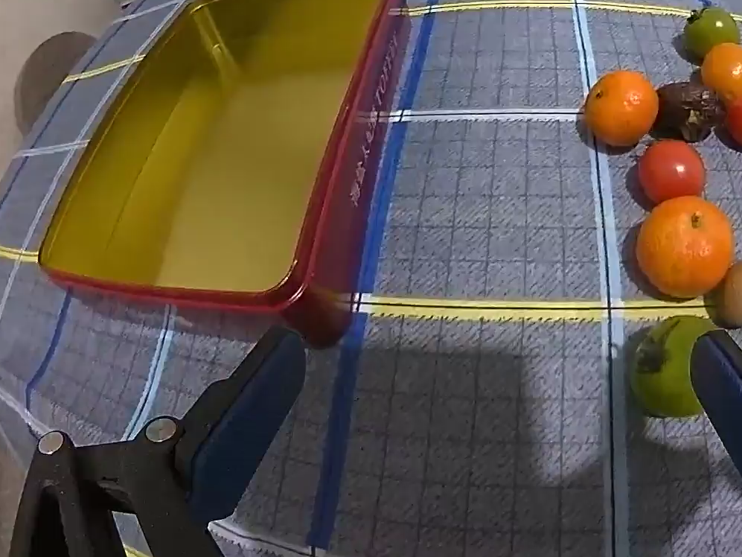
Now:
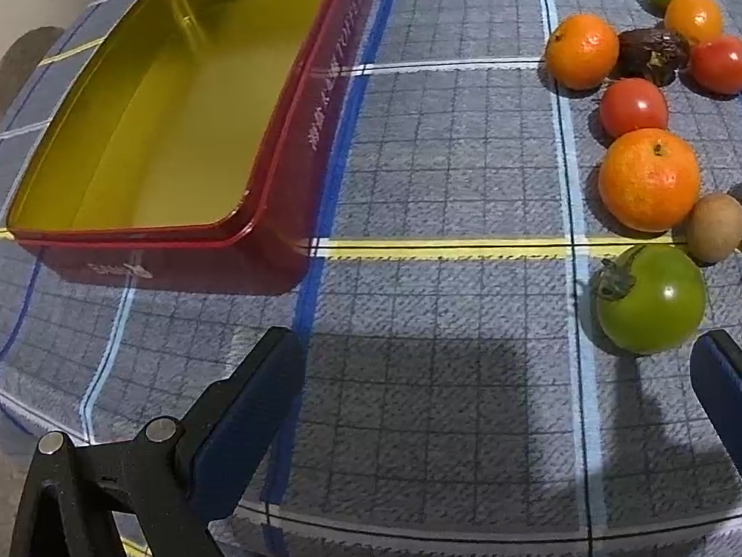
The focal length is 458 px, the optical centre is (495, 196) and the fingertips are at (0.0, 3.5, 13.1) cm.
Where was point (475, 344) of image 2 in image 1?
[514, 403]
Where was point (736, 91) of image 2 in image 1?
out of view
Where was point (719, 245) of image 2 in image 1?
out of view
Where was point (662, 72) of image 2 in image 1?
[699, 129]
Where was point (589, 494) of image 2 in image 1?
[615, 544]
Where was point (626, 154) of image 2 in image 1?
[665, 226]
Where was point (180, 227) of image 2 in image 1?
[229, 292]
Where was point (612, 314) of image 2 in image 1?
[646, 383]
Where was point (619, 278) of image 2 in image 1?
[655, 352]
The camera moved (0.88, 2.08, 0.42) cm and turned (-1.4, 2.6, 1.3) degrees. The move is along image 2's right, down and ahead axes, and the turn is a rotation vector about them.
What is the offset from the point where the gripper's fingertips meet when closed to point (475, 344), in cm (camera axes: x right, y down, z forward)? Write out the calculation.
Same point in image 1: (514, 403)
Lens distortion: too large to triangulate
Estimated depth ≈ 15.5 cm
Right of the camera ≈ -0.7 cm
Down from the camera ≈ 5.2 cm
From the fingertips = (right, down, depth) - fingertips = (-0.7, 5.2, 15.5) - (0.0, 3.5, 13.1) = (-0.7, 1.7, 2.4) cm
Would the fingertips close on that exact spot? no
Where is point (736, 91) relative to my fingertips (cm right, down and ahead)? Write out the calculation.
Same point in image 1: out of view, so can't triangulate
Estimated depth ≈ 21.2 cm
Right of the camera ≈ 12.7 cm
Down from the camera ≈ -5.5 cm
From the fingertips = (right, down, depth) - fingertips = (12.7, -5.5, 21.2) - (0.0, 3.5, 13.1) = (12.7, -9.0, 8.1) cm
Would the fingertips close on that exact spot? no
